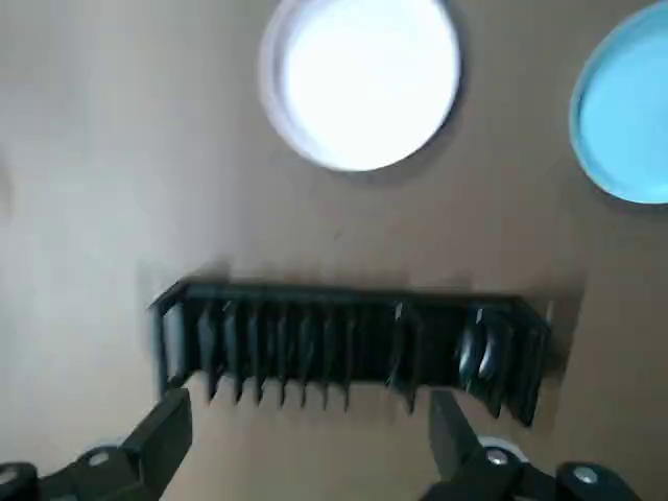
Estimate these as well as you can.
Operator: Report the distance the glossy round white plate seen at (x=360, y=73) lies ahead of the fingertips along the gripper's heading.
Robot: 0.275 m.
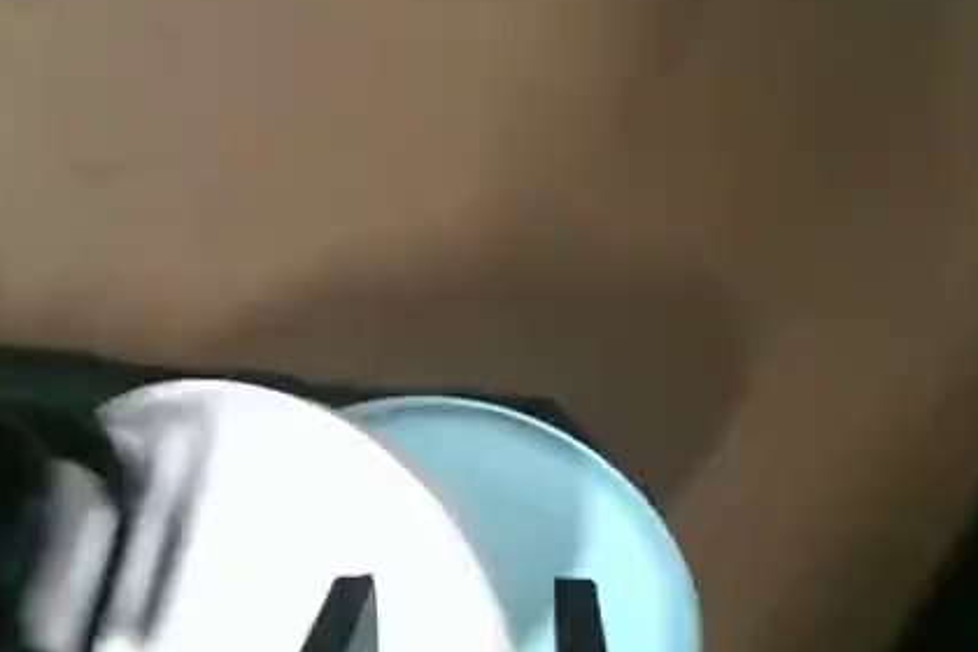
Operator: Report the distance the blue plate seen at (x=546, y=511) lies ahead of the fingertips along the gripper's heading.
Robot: 0.189 m.
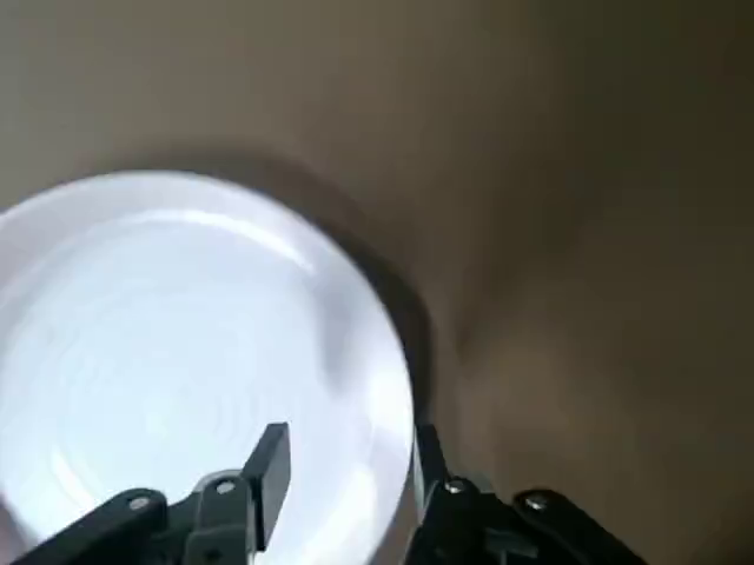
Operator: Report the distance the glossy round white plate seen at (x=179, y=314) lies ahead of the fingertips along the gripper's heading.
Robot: 0.031 m.
